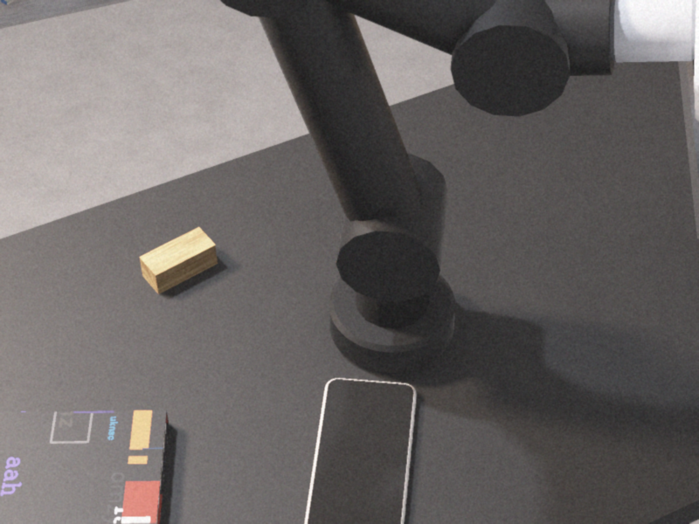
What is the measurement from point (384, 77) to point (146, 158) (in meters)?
0.504

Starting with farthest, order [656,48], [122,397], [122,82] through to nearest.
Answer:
[122,82]
[122,397]
[656,48]

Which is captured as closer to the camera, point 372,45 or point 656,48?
point 656,48

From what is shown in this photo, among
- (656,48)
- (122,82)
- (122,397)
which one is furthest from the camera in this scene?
(122,82)

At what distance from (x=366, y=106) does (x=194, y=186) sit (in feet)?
1.211

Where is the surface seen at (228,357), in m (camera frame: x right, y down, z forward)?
(-0.103, 0.081, 1.240)

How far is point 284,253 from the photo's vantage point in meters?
1.322

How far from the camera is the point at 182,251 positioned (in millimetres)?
1291

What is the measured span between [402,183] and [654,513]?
322 mm

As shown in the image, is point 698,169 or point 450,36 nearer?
point 450,36

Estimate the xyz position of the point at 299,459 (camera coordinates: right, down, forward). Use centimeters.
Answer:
(-4.0, 15.9, 116.8)

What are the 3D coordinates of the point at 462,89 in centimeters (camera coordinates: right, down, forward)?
(7.9, -12.1, 102.0)

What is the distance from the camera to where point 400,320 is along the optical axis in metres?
1.208

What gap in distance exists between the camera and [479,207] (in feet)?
4.459

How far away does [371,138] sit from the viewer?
107.0 cm

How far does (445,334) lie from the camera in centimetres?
122.0

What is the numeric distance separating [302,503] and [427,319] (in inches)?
7.57

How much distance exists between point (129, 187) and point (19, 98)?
34.8cm

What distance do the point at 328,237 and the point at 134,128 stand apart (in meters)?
1.511

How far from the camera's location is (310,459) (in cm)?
116.8

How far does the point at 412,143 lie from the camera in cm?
141.9

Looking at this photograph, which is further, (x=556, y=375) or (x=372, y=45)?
(x=372, y=45)

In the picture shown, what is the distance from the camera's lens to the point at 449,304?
4.041 ft
